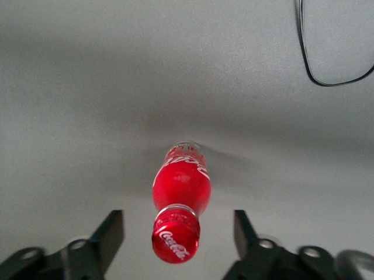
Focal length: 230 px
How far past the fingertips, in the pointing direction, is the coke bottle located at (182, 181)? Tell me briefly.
About 0.015 m, forward only.
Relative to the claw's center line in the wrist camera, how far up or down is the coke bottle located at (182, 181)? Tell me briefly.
0.021 m up in the wrist view.
